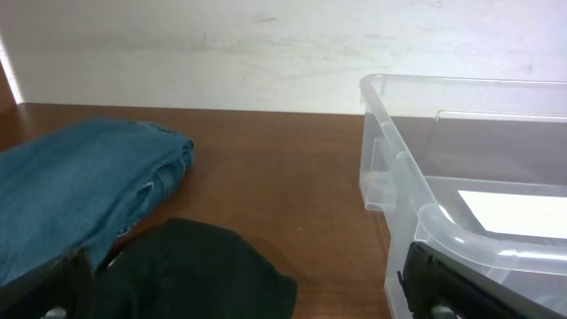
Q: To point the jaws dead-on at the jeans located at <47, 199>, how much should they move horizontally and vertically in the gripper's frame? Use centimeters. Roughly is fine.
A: left 19, then down 10
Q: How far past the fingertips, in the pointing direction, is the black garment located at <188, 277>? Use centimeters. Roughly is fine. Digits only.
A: 11
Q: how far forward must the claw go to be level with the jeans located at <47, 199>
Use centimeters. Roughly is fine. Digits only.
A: 18
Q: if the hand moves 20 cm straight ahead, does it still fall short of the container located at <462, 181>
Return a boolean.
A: true
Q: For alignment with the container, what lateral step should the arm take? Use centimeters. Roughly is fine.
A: right 27
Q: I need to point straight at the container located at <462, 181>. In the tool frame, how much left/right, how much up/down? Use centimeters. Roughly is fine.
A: right 27, then down 15
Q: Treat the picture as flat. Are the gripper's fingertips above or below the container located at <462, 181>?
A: below
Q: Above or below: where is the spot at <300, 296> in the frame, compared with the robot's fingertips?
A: below
